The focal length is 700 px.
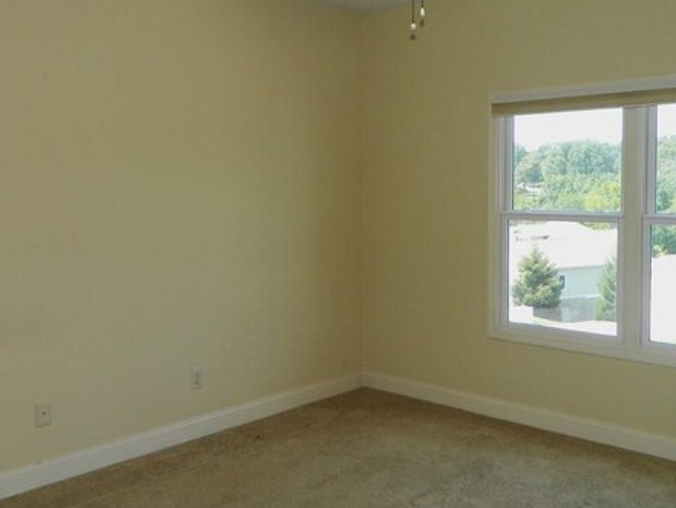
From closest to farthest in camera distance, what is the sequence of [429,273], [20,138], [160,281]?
[20,138] → [160,281] → [429,273]

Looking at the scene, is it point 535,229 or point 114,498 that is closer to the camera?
point 114,498

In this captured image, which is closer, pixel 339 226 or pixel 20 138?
pixel 20 138

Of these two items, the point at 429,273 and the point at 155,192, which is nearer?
the point at 155,192

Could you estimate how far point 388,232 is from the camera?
15.8 feet

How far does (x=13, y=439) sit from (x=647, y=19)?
3.75m

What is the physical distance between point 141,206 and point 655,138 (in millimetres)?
2742

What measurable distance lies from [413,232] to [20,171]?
2.41 meters

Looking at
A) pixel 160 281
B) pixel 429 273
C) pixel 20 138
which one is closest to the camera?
pixel 20 138

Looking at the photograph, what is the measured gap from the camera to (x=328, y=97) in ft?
15.3

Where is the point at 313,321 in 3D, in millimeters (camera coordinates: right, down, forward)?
(-160, 447, 4697)

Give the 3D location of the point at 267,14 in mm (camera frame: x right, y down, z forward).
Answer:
(-431, -1466, 4243)

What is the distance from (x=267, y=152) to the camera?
4.32m

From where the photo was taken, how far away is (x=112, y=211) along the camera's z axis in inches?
143

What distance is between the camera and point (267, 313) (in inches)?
174

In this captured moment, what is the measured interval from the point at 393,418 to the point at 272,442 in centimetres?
81

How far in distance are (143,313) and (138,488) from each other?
889 millimetres

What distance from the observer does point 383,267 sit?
4870 millimetres

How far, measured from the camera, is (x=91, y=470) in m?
3.61

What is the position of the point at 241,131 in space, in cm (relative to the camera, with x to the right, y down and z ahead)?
(-57, -73, 416)

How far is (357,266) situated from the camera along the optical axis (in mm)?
4983

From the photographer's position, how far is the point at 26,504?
3.26 meters

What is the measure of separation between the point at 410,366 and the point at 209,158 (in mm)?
1945
